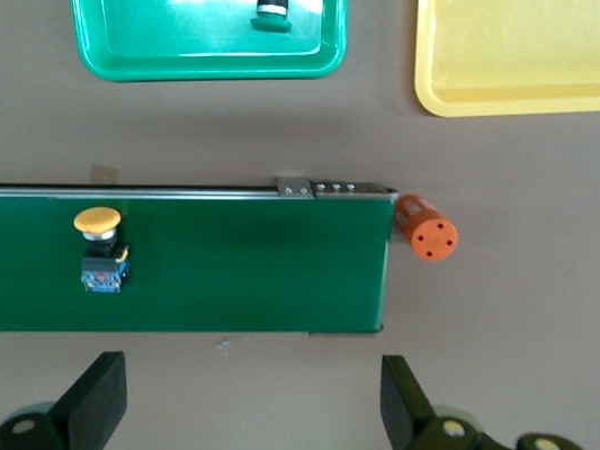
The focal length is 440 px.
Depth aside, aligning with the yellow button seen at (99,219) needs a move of 16 cm to the left and 2 cm up.
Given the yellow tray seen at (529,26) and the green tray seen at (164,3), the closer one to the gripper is the green tray.
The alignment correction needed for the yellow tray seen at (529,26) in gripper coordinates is 26 cm to the right and 21 cm up.
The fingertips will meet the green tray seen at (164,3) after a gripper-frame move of 10 cm to the left, 23 cm up and 28 cm forward.
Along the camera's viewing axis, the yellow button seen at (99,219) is 40 cm out.
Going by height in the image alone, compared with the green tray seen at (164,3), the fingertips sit lower.
